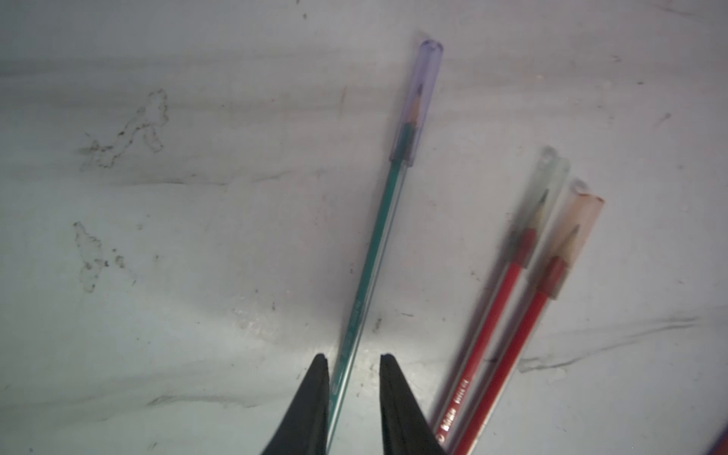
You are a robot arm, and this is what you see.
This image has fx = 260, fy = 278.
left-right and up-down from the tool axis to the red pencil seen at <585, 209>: 11 centimetres to the right; 4 centimetres up.
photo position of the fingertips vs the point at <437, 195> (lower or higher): Lower.
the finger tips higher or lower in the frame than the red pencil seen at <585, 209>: Lower.
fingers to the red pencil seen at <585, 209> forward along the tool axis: 5 centimetres.
